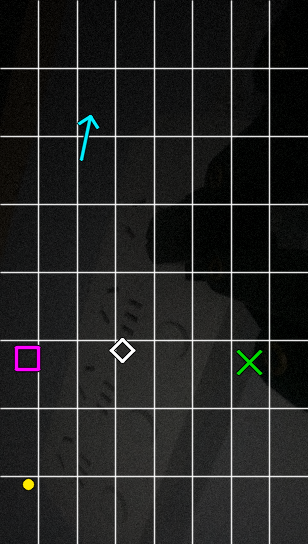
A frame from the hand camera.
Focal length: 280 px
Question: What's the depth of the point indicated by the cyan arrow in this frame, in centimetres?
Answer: 18.8

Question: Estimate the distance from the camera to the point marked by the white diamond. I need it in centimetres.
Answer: 12.6

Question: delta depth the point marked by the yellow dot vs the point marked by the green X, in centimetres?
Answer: 8.7

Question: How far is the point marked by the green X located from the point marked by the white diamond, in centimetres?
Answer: 5.8

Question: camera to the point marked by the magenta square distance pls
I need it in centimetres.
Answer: 21.8

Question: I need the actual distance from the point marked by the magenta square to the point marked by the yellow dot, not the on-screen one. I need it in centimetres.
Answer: 9.5

